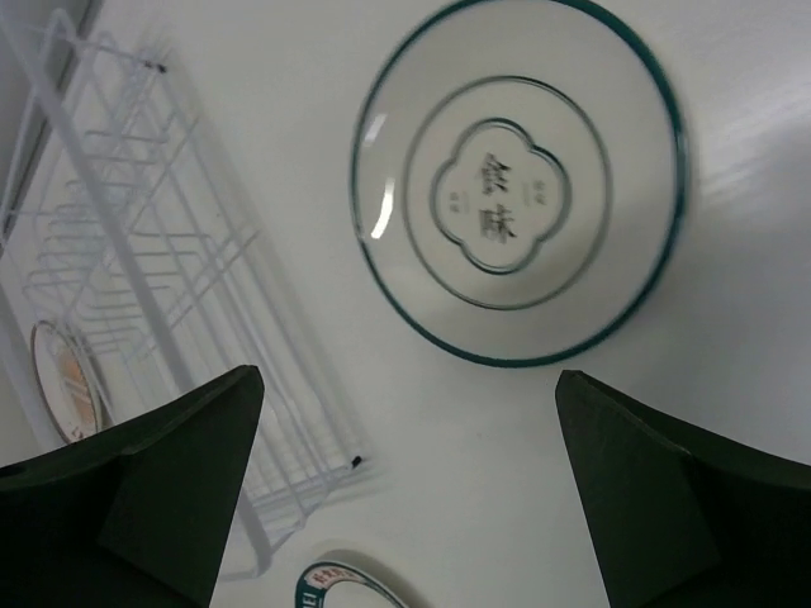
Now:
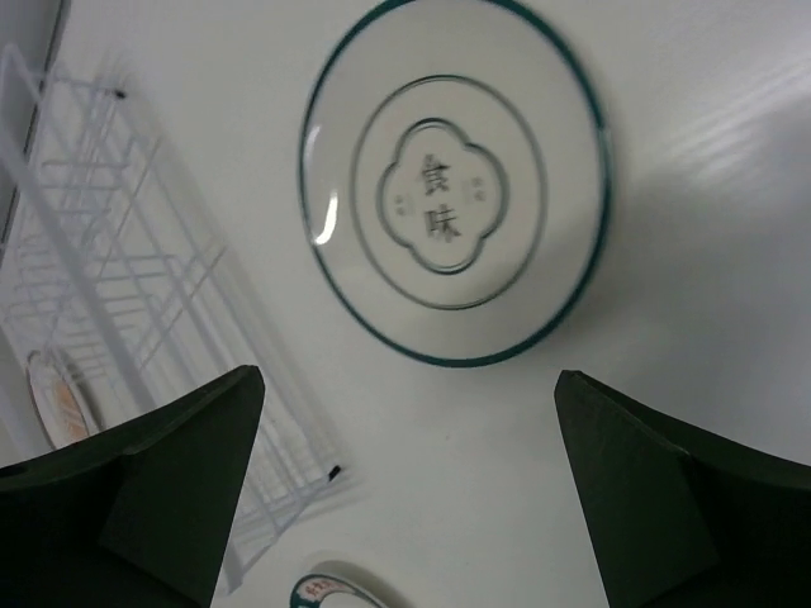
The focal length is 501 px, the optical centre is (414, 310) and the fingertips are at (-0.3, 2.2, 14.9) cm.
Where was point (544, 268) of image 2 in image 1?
[601, 275]
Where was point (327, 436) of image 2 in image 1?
[350, 425]
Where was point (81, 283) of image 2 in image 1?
[109, 255]
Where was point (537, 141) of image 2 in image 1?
[607, 149]
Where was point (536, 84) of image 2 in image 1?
[611, 91]
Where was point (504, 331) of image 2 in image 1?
[554, 334]
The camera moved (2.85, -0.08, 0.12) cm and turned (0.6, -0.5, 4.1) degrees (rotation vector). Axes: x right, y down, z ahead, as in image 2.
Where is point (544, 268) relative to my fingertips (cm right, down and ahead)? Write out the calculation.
Match in image 1: (601, 275)
Lens distortion: small
With the camera's turn undone = (601, 275) rotated by (-0.6, 0.5, -4.1) degrees = (603, 267)
Parallax in x = 603 - 544 = 59 px
Pixels from centre = 603 - 414 = 189 px
Depth = (focal length · move right - pixels from centre · move ahead) / parallax = (501 · 2.85 - 189 · 0.12) / 59 = (1427.85 - 22.68) / 59 = 1405.17 / 59 = 23.8 cm
Right of the camera = (x - centre x) · depth / focal length = (544 - 414) · 23.8 / 501 = 6.2 cm
Down from the camera = (y - centre y) · depth / focal length = (268 - 310) · 23.8 / 501 = -2.0 cm
From the fingertips = (right, down, depth) - fingertips = (6.2, -2.0, 23.8) - (-0.3, 2.2, 14.9) = (6.5, -4.2, 8.9) cm
Between the fingers? no
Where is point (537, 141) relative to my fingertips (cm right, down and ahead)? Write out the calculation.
Match in image 1: (607, 149)
Lens distortion: small
With the camera's turn undone = (607, 149) rotated by (-0.6, 0.5, -4.1) degrees = (600, 141)
Parallax in x = 600 - 537 = 63 px
Pixels from centre = 600 - 414 = 186 px
Depth = (focal length · move right - pixels from centre · move ahead) / parallax = (501 · 2.85 - 186 · 0.12) / 63 = (1427.85 - 22.32) / 63 = 1405.53 / 63 = 22.3 cm
Right of the camera = (x - centre x) · depth / focal length = (537 - 414) · 22.3 / 501 = 5.5 cm
Down from the camera = (y - centre y) · depth / focal length = (141 - 310) · 22.3 / 501 = -7.5 cm
From the fingertips = (right, down, depth) - fingertips = (5.5, -7.5, 22.3) - (-0.3, 2.2, 14.9) = (5.8, -9.7, 7.4) cm
Between the fingers? no
